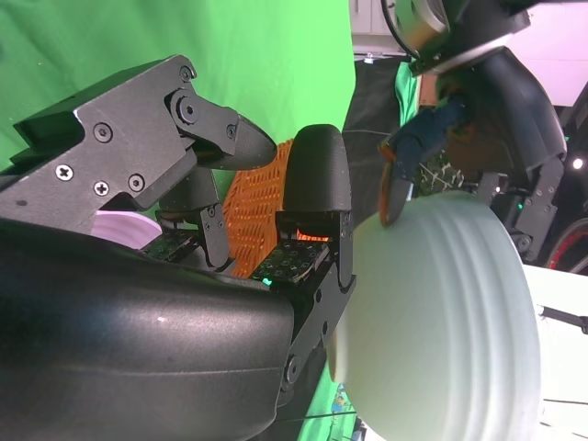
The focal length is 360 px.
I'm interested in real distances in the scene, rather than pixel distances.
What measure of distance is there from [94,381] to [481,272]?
0.183 meters

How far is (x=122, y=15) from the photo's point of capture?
238 mm

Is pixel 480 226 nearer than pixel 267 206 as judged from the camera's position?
Yes

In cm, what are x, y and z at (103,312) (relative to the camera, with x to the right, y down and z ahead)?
(-3.4, 1.6, 6.2)

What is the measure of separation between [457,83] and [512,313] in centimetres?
14.6

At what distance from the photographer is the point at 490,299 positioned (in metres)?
0.181

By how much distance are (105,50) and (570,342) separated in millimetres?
2152

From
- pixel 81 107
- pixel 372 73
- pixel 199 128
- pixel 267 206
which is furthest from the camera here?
pixel 372 73

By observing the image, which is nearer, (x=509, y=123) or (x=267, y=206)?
(x=509, y=123)

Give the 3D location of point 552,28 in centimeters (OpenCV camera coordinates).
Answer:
(140.4, -105.5, 195.4)

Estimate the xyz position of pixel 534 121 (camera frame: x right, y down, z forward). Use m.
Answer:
(0.137, -0.057, 0.206)

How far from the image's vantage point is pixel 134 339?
2.56 inches

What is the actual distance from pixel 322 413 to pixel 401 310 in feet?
2.347

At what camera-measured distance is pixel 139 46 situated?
0.256m

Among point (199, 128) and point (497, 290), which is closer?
point (199, 128)

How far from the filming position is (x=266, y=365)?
0.095m

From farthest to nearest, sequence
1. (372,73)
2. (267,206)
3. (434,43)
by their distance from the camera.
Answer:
1. (372,73)
2. (267,206)
3. (434,43)

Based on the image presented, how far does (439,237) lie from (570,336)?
2.008 m

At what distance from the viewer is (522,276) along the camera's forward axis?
0.594 ft

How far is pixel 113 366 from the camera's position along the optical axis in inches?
2.46

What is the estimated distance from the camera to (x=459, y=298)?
0.606ft

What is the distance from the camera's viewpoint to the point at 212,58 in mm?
340

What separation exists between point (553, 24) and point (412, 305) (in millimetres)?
2453
